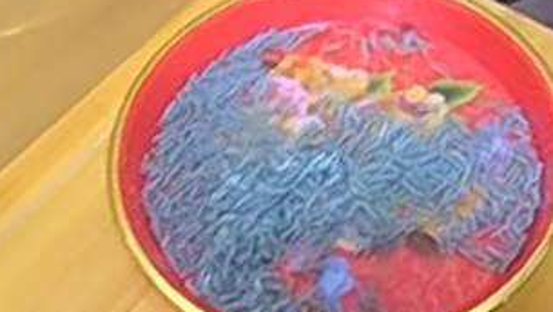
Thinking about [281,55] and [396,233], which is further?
[281,55]

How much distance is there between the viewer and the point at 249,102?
572 mm

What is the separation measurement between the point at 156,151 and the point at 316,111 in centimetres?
8.4

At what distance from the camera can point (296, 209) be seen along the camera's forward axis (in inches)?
20.81

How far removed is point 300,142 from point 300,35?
72 millimetres

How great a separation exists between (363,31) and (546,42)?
0.321 feet

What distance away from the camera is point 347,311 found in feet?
1.656

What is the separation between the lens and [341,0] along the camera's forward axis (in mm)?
603

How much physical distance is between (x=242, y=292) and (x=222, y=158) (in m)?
0.076

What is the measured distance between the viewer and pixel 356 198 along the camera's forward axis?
53.0 cm

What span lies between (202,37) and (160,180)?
0.287 feet

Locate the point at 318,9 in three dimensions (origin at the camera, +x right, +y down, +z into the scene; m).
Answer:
(0.023, -0.080, 0.602)

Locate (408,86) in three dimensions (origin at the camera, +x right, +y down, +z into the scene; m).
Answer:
(0.069, -0.036, 0.570)

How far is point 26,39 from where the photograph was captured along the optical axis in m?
0.609

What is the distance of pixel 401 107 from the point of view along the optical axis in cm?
56.4

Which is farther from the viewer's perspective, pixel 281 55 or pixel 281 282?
pixel 281 55

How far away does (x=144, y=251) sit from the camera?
1.690ft

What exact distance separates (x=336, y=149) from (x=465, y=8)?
0.346ft

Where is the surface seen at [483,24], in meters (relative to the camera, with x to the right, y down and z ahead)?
(0.109, -0.069, 0.572)

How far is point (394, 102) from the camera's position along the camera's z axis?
0.566 metres

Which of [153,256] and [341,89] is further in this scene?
[341,89]
